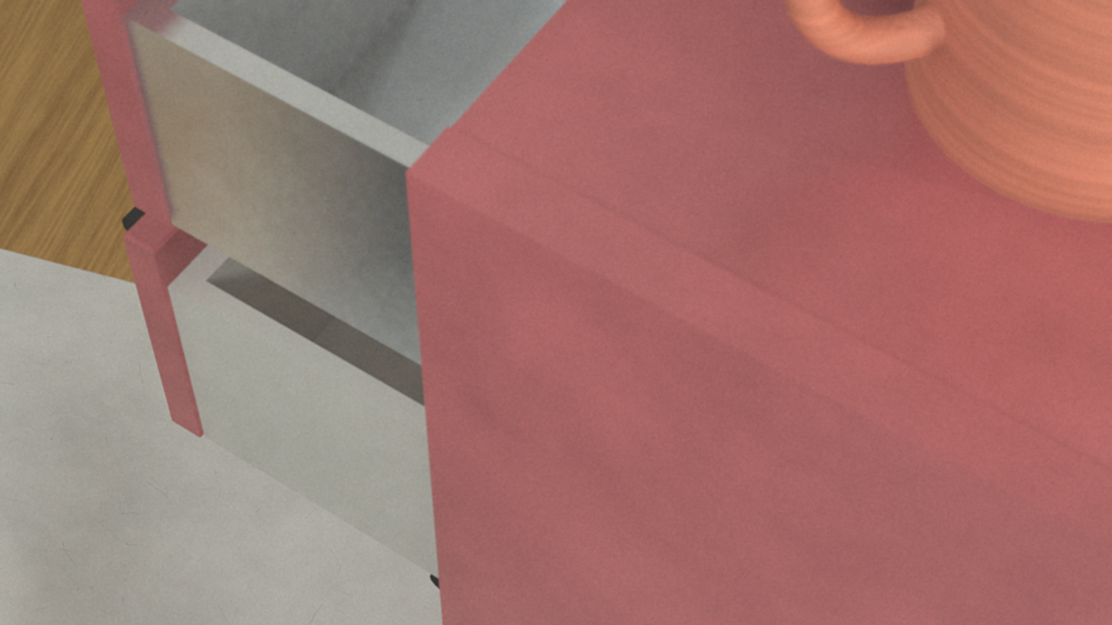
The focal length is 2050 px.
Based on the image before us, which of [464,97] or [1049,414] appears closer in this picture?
[1049,414]

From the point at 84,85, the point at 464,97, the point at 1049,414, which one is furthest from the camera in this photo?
the point at 84,85

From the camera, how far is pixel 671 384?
0.432m

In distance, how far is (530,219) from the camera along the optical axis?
42.6 cm

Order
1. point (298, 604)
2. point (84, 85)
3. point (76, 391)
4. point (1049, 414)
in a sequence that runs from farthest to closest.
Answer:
point (84, 85) > point (76, 391) > point (298, 604) > point (1049, 414)

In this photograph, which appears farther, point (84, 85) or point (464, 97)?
point (84, 85)

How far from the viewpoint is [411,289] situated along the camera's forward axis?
524mm

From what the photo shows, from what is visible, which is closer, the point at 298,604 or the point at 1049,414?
the point at 1049,414

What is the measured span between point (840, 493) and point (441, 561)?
0.575 ft

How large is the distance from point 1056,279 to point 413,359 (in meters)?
0.194

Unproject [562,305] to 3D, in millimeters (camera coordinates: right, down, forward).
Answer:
(1, -2, 435)

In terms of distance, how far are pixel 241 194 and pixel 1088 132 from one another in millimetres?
231

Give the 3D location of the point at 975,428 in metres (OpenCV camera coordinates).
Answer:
(0.081, 0.022, 0.397)

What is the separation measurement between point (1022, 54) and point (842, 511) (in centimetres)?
10.1

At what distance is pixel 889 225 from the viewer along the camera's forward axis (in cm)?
42.7

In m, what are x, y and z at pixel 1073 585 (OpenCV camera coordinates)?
(0.101, 0.053, 0.399)

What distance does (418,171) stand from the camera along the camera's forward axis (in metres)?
0.434

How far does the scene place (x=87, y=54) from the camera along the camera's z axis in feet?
7.275

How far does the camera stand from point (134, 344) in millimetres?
1158

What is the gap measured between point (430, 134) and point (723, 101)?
16.5cm

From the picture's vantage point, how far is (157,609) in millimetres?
1061

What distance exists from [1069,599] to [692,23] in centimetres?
15.1

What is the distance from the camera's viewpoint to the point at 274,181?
1.724 ft
